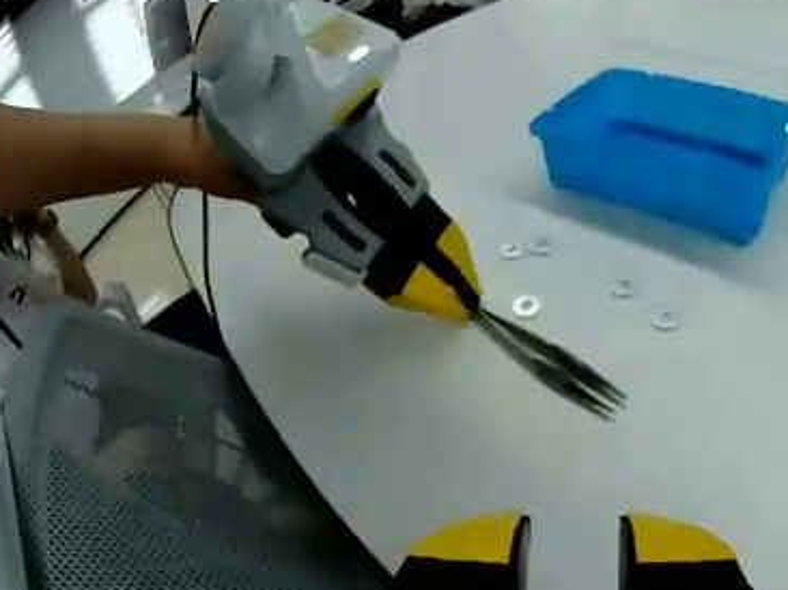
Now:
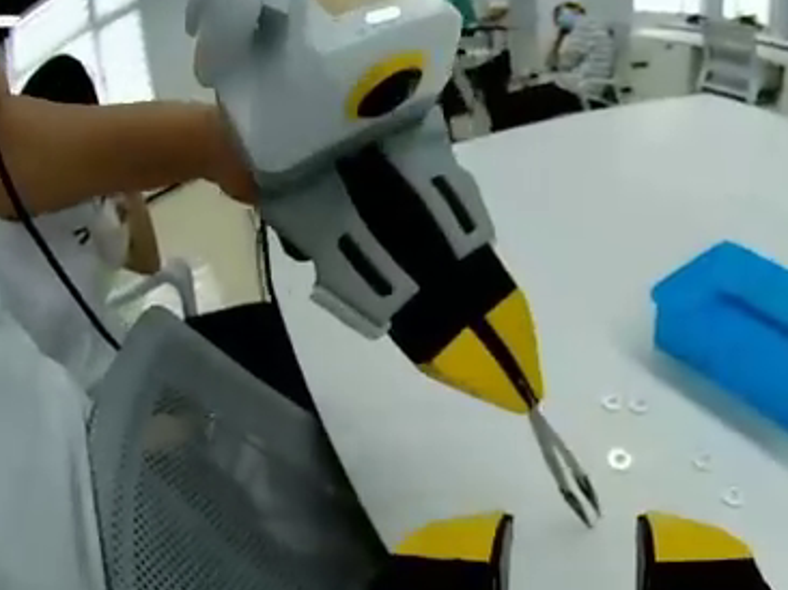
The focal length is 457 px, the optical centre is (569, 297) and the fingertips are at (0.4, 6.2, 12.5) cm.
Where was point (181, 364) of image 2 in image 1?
[83, 340]
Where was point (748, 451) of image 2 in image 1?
[673, 269]
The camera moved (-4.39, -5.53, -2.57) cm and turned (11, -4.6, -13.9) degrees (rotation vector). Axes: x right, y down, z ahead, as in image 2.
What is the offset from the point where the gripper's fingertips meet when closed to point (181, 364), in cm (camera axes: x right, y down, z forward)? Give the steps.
In image 1: (83, 340)
Lens distortion: too large to triangulate
Depth by eye ≈ 20.3 cm
Right of the camera ≈ -23.8 cm
Down from the camera ≈ 4.2 cm
From the fingertips = (right, down, depth) − fingertips = (-23.8, 4.2, 20.3) − (0.4, 6.2, 12.5) = (-24.2, -2.0, 7.8) cm
Between the fingers? no
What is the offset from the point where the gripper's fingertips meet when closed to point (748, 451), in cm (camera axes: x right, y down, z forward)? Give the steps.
In image 1: (673, 269)
Lens distortion: too large to triangulate
Depth by eye ≈ 28.4 cm
Right of the camera ≈ 12.3 cm
Down from the camera ≈ 10.6 cm
From the fingertips = (right, down, depth) − fingertips = (12.3, 10.6, 28.4) − (0.4, 6.2, 12.5) = (11.9, 4.4, 15.9) cm
Between the fingers? no
